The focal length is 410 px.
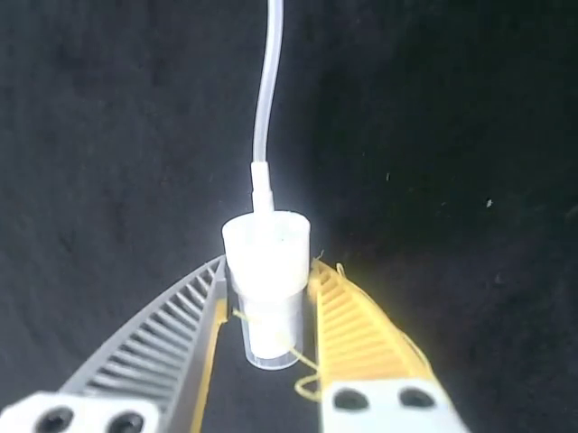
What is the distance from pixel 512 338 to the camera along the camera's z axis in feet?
0.41

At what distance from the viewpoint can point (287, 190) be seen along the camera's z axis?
0.12m

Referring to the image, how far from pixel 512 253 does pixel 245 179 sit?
80 millimetres

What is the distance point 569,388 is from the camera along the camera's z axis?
125 millimetres

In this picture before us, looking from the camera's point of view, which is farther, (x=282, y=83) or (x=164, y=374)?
(x=282, y=83)

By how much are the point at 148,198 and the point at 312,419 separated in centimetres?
10.2

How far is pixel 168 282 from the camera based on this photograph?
0.15 metres

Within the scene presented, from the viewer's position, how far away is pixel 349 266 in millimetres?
129

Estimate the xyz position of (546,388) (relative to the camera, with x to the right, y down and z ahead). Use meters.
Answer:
(0.083, 0.055, 0.127)

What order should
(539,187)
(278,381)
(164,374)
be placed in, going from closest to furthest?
(164,374) → (539,187) → (278,381)

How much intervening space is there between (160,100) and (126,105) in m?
0.01

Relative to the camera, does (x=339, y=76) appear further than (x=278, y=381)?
No

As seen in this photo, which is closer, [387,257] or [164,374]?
[164,374]

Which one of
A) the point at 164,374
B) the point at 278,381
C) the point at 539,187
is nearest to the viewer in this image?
the point at 164,374

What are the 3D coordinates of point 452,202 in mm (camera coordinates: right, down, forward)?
(49, -2, 115)

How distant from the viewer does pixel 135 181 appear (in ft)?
0.45

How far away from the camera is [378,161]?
116 millimetres

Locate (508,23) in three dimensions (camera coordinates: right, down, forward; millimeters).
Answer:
(55, -45, 98)

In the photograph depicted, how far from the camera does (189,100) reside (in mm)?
122

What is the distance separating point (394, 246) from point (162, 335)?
2.78 inches

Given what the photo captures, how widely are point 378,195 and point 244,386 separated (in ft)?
0.30

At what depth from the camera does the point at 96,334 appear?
0.545 ft
